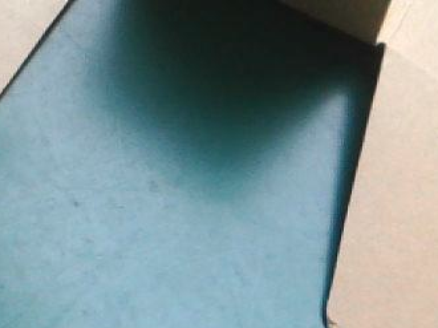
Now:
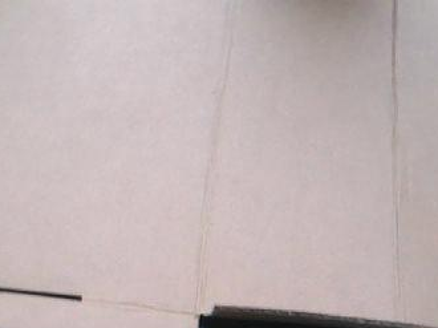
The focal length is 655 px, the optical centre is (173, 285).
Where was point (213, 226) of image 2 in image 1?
out of view
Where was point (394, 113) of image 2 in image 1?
out of view
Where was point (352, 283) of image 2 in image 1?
out of view
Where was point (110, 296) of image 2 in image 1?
out of view
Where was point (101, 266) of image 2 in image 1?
out of view
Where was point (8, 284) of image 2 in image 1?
out of view
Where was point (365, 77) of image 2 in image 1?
out of view
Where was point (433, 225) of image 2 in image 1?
out of view
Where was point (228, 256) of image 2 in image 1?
out of view
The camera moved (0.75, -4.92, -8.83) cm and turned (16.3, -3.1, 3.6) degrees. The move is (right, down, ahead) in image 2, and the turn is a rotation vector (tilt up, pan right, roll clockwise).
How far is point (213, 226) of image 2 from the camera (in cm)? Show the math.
Same point in image 1: out of view, so can't triangulate
Depth by eye ≈ 36.0 cm
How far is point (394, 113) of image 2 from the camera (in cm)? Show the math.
Same point in image 1: out of view, so can't triangulate
Depth by eye ≈ 41.1 cm
